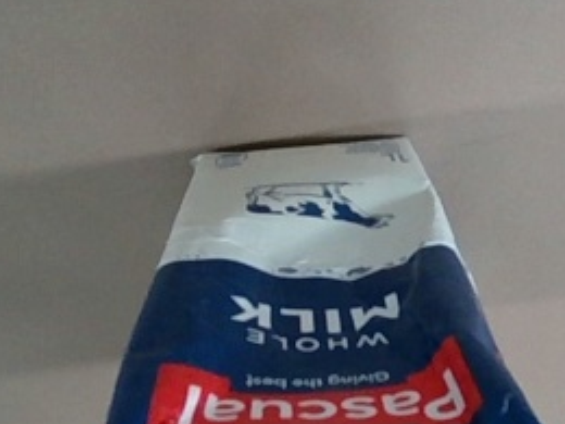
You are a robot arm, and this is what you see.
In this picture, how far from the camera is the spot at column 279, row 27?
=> 277 mm
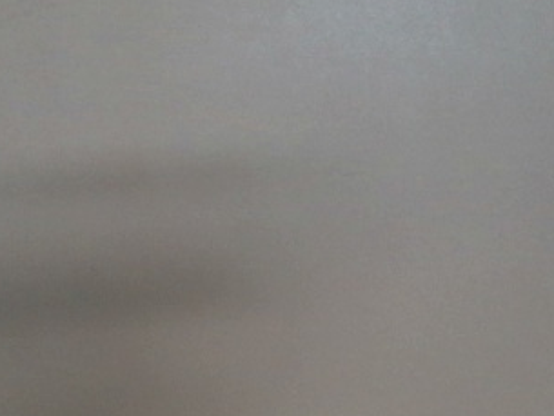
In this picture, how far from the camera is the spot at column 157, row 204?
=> 603 mm
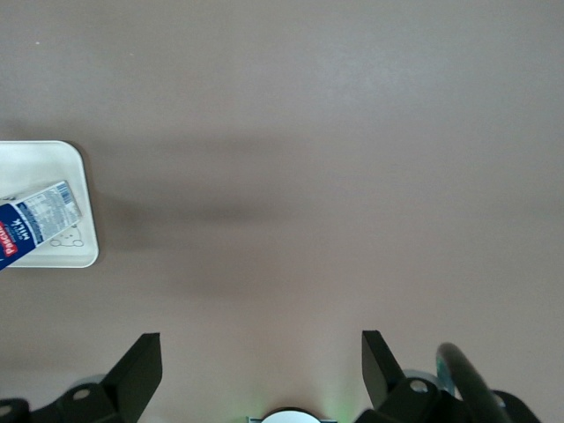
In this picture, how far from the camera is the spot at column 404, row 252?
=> 570 mm
